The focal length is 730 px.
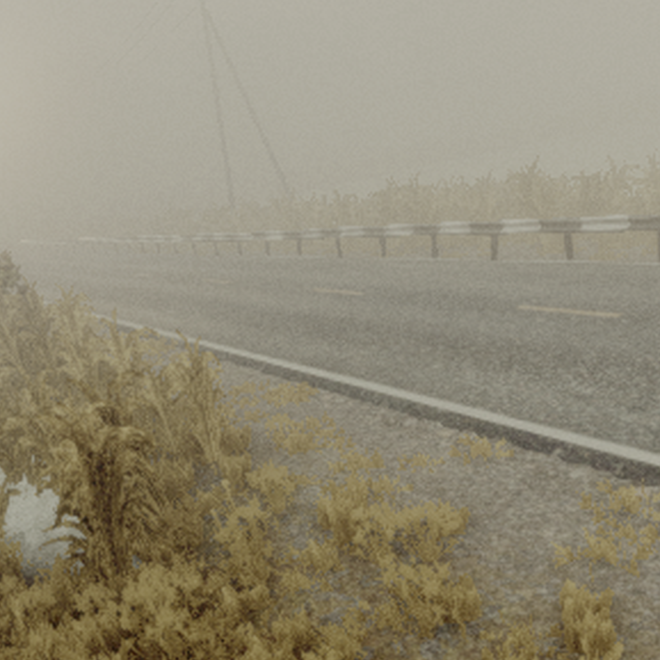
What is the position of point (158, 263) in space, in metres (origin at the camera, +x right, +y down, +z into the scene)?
(-6.91, -2.60, 29.19)

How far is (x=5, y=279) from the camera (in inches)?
629

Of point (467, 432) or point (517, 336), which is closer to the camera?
point (467, 432)

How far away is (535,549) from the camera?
6263 mm

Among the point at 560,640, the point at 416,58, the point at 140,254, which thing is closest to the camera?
the point at 560,640

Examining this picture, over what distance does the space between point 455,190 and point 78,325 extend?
13.6m

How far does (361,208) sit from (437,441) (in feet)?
61.4

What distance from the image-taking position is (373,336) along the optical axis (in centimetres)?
1282

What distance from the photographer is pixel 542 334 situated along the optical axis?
1135cm

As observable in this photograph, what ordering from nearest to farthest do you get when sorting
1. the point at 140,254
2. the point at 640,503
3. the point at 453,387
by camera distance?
the point at 640,503 < the point at 453,387 < the point at 140,254

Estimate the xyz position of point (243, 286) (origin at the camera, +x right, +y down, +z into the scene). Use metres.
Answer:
(-2.41, -1.10, 19.93)

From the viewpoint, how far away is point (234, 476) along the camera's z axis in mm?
8197

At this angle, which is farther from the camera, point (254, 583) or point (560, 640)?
point (254, 583)

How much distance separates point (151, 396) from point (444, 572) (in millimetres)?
4986

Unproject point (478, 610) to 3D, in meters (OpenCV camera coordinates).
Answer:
(1.07, 2.07, 5.40)

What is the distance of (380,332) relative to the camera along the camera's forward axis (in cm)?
1302

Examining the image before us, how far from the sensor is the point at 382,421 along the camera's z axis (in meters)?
9.56

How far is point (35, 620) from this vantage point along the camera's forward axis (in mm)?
5948

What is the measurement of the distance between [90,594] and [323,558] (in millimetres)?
2059

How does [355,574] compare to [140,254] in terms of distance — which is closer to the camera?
[355,574]
